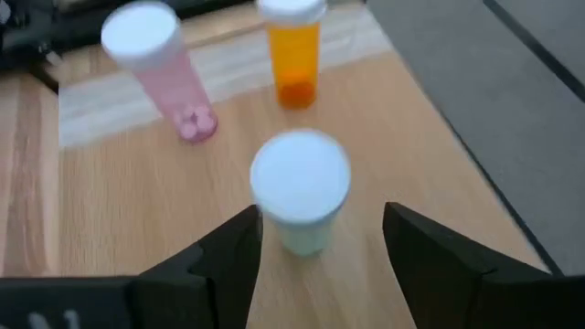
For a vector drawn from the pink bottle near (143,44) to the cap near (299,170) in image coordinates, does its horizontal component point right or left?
right
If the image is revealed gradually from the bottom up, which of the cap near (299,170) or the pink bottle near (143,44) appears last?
the pink bottle
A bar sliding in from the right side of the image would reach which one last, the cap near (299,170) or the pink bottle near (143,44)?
the pink bottle
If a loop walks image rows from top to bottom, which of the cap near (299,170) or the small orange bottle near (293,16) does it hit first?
the small orange bottle
